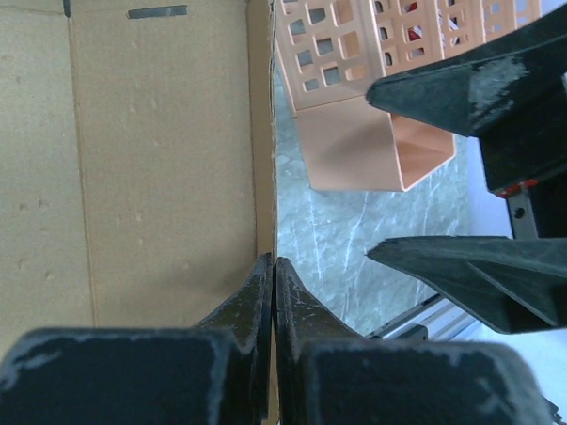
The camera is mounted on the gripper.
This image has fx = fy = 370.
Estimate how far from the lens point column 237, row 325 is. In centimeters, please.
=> Somewhere near 8.2 centimeters.
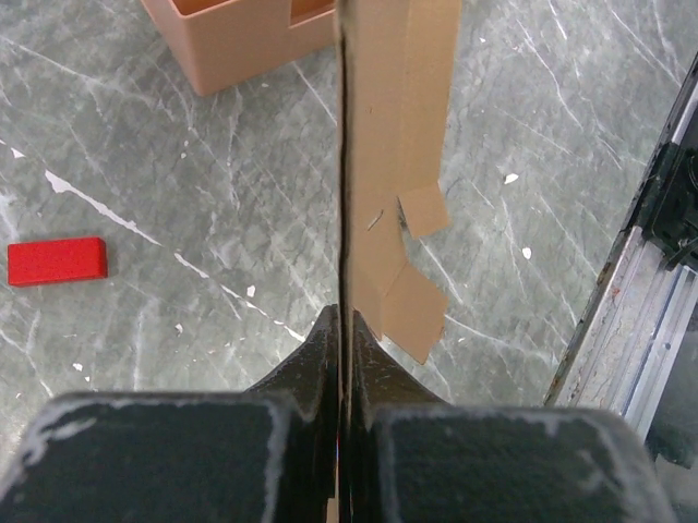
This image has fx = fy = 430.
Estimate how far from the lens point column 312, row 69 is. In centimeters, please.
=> Somewhere near 37.6 centimeters.
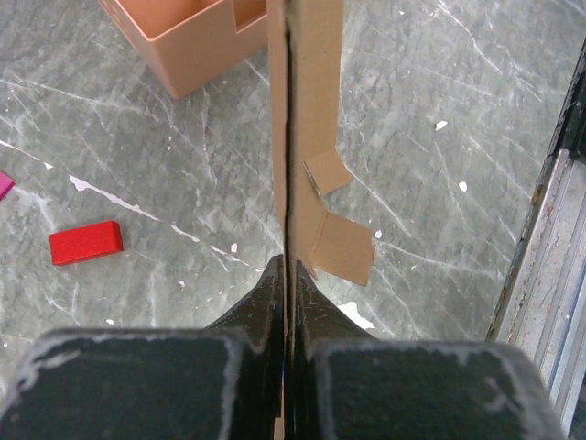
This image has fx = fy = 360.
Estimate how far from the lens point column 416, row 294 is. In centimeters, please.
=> Somewhere near 34.5 centimeters.
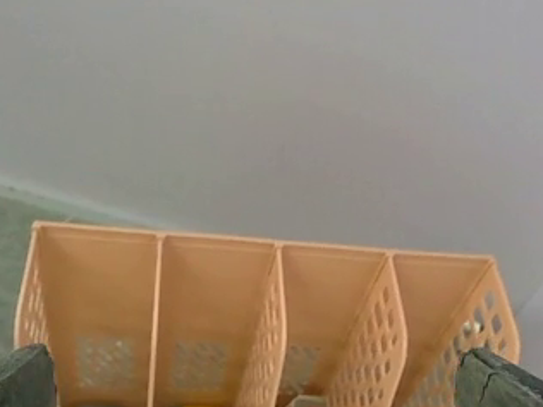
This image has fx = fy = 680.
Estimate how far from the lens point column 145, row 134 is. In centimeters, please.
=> Somewhere near 71.3 centimeters.
